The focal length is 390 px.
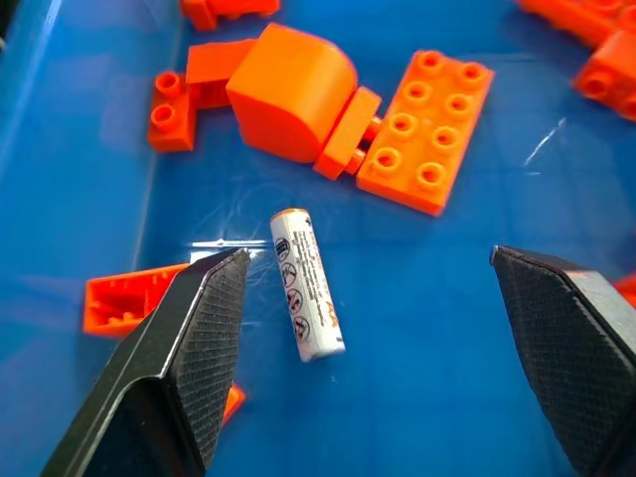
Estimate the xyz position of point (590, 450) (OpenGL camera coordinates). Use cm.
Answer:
(4.5, -3.5, -6.3)

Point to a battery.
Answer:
(306, 284)

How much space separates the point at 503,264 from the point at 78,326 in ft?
0.391

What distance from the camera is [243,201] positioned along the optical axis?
5.78 inches

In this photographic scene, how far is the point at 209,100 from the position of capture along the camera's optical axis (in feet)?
0.524

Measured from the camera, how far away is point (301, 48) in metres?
0.135

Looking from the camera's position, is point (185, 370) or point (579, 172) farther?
point (579, 172)

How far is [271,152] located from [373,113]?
0.041 m

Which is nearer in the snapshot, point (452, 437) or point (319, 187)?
point (452, 437)

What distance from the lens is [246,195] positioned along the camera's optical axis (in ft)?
0.484

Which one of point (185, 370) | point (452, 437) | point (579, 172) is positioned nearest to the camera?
point (185, 370)

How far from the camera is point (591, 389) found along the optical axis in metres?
0.063

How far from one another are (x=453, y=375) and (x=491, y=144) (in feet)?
0.285

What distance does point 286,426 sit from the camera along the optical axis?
0.382 feet

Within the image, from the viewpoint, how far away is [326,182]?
14.7cm

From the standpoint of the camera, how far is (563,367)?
0.071 metres

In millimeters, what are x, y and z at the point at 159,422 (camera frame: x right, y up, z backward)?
(-24, -29, -60)

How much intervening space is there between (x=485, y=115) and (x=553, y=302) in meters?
0.103
